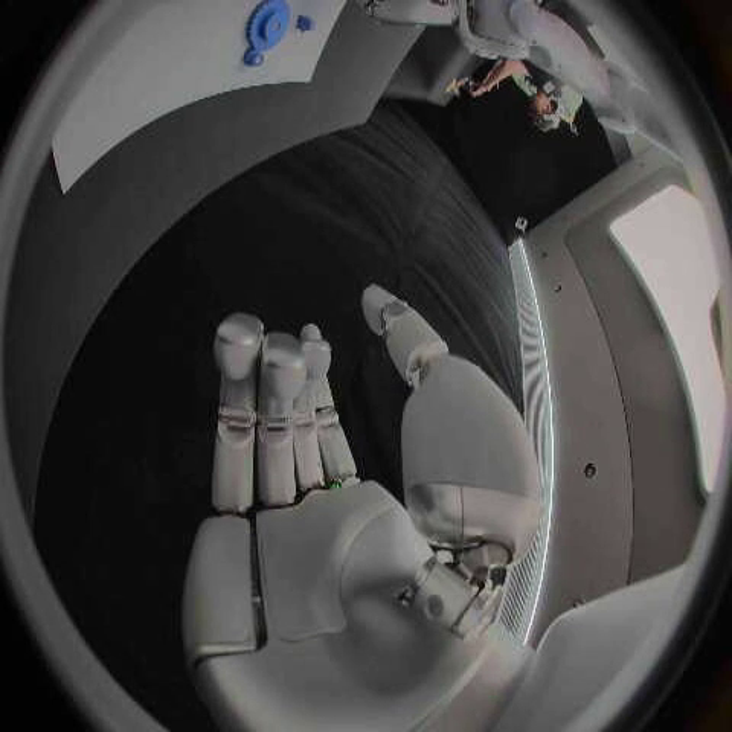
distance from camera to the spot at [475, 211] (inches)?
Answer: roughly 74.9 inches
farther from camera: the spot at [336, 330] than the spot at [414, 298]?
Answer: no
Let me know the depth of the spot at [354, 401]. (in inches)
Answer: roughly 22.9 inches
Tell which is farther away: the spot at [504, 173] or the spot at [366, 386].
Answer: the spot at [504, 173]
I want to know how far the spot at [500, 363] is from the camera. (in inches)
Answer: roughly 45.7 inches
